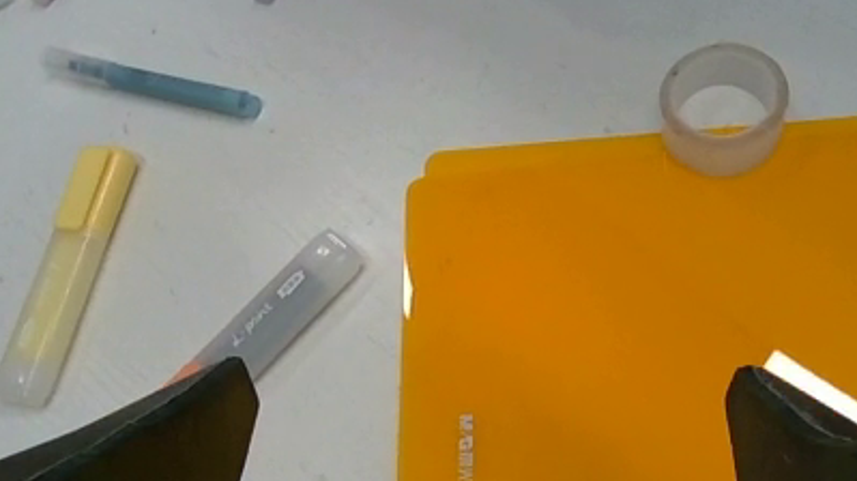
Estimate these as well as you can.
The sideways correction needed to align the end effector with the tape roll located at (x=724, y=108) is 9 centimetres to the right.
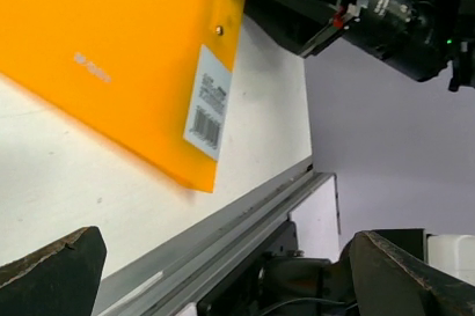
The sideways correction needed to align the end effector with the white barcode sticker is 2 centimetres to the left.
